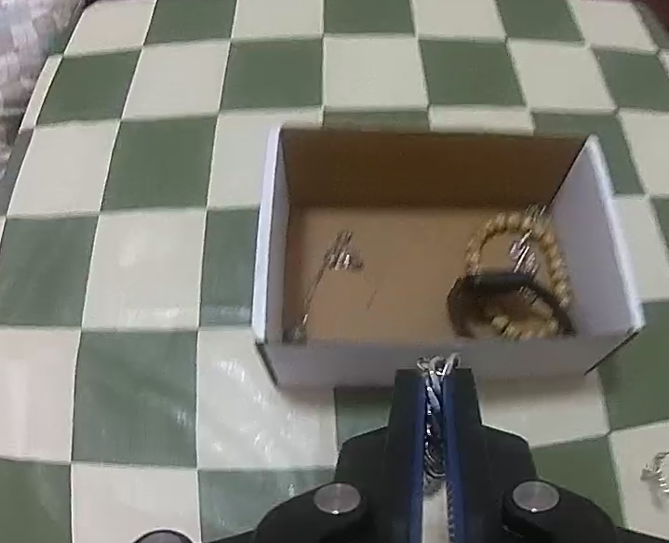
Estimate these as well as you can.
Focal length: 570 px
Prompt: Depth to the white cardboard box near 347,362, please. In cm, please. Tell me briefly.
Response: It's roughly 26.8 centimetres from the lens.

Prompt: Depth to the green-and-cream checkered table near 127,256, please. In cm, please. Tell me briefly.
Response: It's roughly 34.5 centimetres from the lens.

Prompt: Depth to the surface at 623,375, please. In cm, please. Tell me briefly.
Response: It's roughly 30.5 centimetres from the lens.

